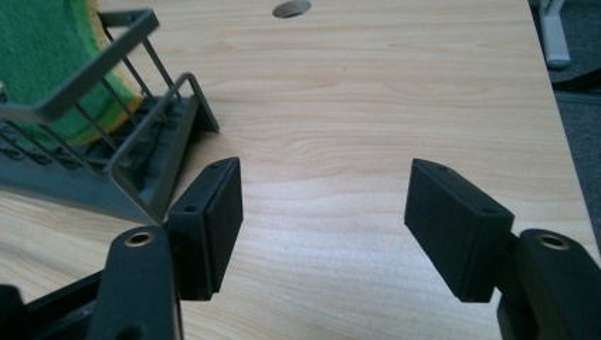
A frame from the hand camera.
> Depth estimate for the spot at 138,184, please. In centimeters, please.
The spot at 138,184 sits about 20.5 centimeters away.
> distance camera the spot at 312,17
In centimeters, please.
The depth is 35.6 centimeters.
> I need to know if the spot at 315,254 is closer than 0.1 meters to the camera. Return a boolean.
False
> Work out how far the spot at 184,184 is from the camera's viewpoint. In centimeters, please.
I'd say 22.8 centimeters.
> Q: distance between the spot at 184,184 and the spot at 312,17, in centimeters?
It comes to 24.9 centimeters.
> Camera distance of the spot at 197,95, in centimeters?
About 22.7 centimeters from the camera.
